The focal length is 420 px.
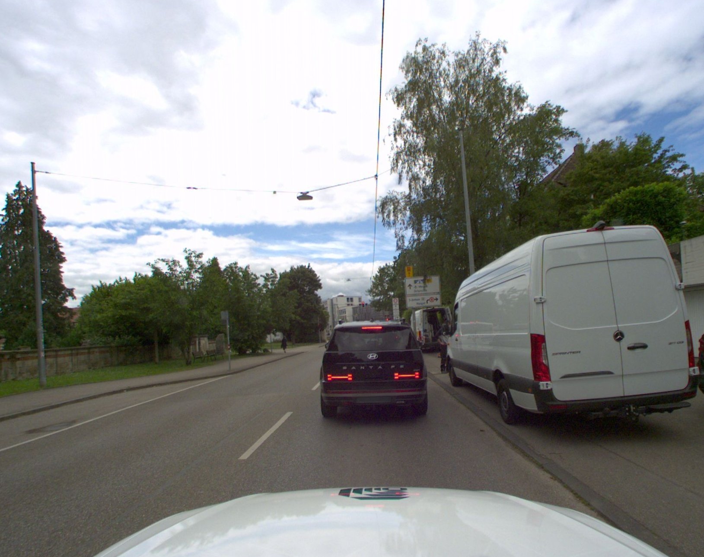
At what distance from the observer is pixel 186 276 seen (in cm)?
2345

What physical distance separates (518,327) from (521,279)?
63cm

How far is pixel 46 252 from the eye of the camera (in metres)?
49.9

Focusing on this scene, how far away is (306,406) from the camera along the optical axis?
8539 mm

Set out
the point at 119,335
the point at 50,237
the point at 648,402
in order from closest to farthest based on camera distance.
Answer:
the point at 648,402
the point at 119,335
the point at 50,237

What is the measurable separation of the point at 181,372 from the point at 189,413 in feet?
41.8

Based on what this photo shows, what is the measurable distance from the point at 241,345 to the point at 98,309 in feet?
33.3

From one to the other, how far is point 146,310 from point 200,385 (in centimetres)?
1485

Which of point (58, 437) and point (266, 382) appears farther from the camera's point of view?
point (266, 382)

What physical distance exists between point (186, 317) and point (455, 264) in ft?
49.8

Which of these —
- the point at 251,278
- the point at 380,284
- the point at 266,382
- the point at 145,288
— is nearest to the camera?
the point at 266,382

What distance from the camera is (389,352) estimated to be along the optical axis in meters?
6.66

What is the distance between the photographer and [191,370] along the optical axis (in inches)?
840

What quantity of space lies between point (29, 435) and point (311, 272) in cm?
5547

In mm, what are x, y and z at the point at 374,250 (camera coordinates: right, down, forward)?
(1382, -1549, 24879)

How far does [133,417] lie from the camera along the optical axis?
891 cm

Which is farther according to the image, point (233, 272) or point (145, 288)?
point (233, 272)

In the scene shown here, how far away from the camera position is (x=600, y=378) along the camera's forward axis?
4817 mm

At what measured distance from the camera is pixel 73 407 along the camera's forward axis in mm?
11392

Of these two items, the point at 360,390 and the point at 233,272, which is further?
the point at 233,272

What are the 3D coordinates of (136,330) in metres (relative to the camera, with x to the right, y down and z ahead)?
(-13.85, 3.38, 27.37)

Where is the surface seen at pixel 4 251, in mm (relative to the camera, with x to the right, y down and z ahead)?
(-36941, -2615, 46786)

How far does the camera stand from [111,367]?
25461 millimetres
